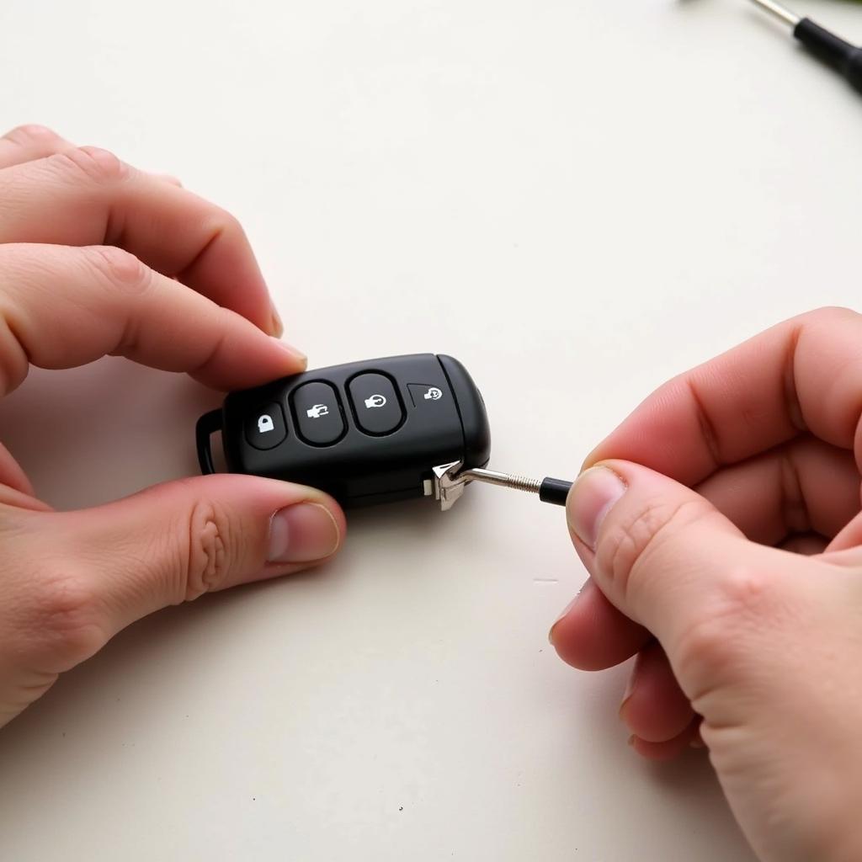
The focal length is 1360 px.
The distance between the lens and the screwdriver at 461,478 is 30 cm.
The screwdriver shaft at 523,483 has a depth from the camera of 29 cm.
